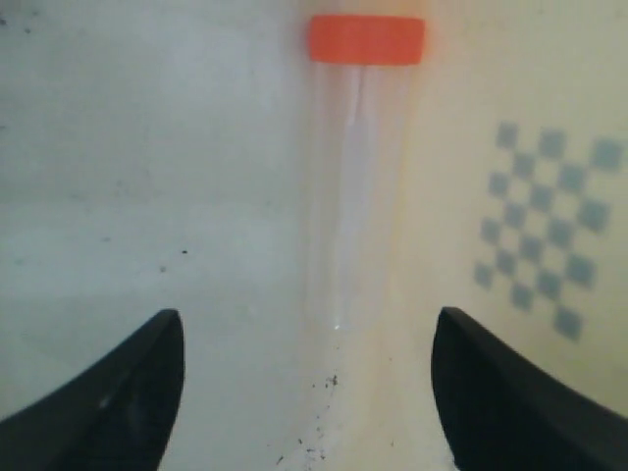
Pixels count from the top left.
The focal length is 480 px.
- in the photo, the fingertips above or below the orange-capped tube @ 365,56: below
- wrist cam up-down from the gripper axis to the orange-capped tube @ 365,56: up: 6.6 cm
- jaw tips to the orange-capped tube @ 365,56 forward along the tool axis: 4.6 cm
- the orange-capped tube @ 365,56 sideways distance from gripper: right: 1.6 cm
